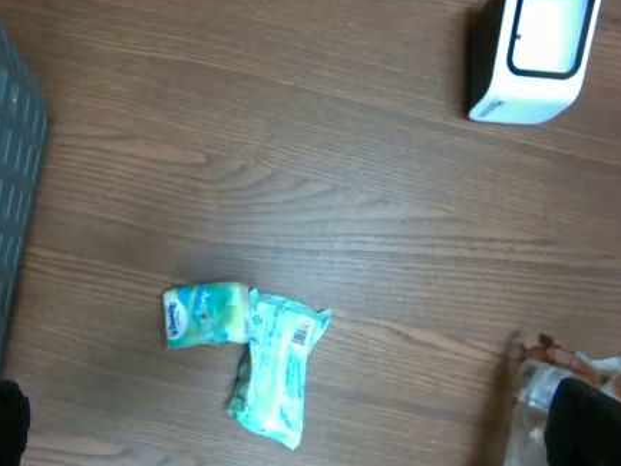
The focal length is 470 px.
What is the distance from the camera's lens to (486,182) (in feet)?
1.631

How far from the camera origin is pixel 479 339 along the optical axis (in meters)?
0.482

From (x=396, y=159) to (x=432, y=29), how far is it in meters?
0.146

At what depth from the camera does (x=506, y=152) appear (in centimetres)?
50.4

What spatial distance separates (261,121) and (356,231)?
0.471 ft

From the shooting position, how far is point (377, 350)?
1.517 ft

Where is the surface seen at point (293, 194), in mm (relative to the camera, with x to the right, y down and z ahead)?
(-18, -38, 460)

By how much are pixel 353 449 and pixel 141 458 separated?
0.202m

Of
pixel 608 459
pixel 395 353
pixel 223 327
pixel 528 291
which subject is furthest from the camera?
pixel 528 291

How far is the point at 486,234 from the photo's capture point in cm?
49.3

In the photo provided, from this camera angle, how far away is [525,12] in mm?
432

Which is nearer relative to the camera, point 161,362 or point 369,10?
point 161,362

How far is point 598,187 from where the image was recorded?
0.520m

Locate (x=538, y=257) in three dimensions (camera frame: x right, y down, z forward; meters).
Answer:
(0.235, 0.026, 0.501)

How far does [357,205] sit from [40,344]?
32.8 centimetres

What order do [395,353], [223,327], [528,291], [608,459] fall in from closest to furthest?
1. [608,459]
2. [223,327]
3. [395,353]
4. [528,291]

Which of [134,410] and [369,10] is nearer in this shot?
[134,410]

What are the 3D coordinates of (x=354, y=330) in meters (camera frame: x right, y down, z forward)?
(0.043, 0.096, 0.460)

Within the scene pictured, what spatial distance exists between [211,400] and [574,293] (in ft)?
1.271

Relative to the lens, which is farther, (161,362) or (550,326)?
(550,326)

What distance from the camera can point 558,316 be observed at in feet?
1.638

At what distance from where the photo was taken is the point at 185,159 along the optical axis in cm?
44.4

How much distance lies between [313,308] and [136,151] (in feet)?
0.747
